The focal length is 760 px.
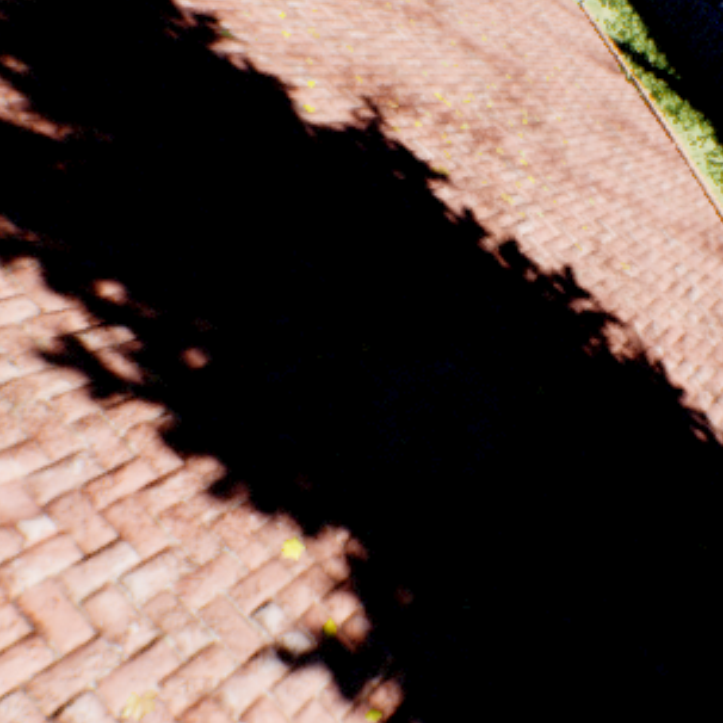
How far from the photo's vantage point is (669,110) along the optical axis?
13.6m

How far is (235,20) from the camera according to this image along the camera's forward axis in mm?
7505

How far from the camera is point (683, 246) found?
928 centimetres

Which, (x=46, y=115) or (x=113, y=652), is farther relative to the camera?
(x=46, y=115)

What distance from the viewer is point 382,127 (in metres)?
7.50

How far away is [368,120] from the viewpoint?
746 centimetres

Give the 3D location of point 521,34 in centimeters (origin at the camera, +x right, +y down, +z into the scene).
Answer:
(269, -553, 1208)

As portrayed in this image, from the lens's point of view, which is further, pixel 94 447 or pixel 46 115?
pixel 46 115

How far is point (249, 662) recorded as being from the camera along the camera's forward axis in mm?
3986

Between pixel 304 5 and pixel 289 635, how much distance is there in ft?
22.8

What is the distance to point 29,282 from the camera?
4672 millimetres

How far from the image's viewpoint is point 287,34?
7.83m

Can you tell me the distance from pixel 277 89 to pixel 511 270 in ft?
8.92

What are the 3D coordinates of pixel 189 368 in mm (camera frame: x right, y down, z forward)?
(-955, 7, 4785)

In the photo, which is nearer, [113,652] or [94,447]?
[113,652]

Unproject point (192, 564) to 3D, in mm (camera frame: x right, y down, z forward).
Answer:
(-782, 967, 4137)

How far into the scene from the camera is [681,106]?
13851 mm

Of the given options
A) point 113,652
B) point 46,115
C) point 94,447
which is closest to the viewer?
point 113,652

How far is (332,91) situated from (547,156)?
302cm

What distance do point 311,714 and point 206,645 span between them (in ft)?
1.97

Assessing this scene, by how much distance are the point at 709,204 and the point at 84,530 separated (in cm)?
1017

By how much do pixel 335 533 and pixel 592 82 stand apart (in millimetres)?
10503

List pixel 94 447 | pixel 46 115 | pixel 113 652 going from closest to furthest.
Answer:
pixel 113 652 → pixel 94 447 → pixel 46 115
